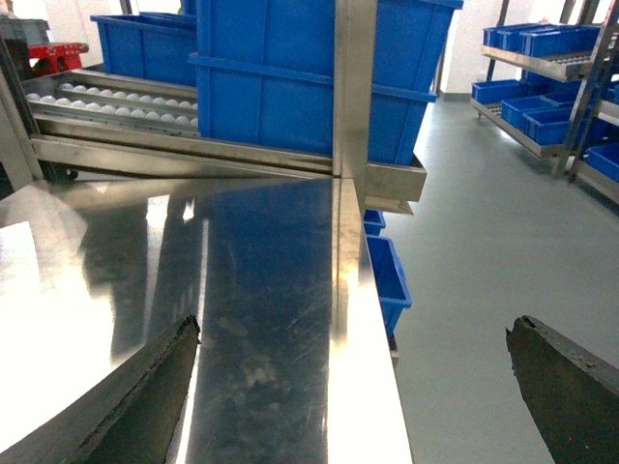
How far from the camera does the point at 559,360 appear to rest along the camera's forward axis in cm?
8.6

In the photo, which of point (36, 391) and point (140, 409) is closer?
point (140, 409)

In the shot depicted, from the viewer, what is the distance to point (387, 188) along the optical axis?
80.8 centimetres

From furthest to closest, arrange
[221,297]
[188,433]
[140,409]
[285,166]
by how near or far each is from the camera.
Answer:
[285,166], [221,297], [188,433], [140,409]

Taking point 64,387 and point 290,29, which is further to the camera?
point 290,29

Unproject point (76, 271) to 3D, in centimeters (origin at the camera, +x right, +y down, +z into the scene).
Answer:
(-29.3, 3.9, 47.1)

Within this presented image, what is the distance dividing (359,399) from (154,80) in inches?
47.00

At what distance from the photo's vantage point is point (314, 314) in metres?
0.408

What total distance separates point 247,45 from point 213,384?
2.035ft

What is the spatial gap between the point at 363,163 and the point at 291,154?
147 mm

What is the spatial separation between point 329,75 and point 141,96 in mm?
662

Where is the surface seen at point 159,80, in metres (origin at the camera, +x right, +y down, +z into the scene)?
(-0.483, -0.491, 1.184)

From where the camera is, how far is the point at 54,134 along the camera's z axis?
75.4cm

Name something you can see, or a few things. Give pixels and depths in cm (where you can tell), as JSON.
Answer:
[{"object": "small blue bin", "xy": [389, 280]}, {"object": "steel table", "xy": [262, 289], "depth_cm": 44.4}]

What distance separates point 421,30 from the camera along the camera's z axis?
68.0 centimetres

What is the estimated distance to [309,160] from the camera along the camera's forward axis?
2.534 feet

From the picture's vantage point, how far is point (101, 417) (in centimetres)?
6.4

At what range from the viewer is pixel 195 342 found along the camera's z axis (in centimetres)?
10.1
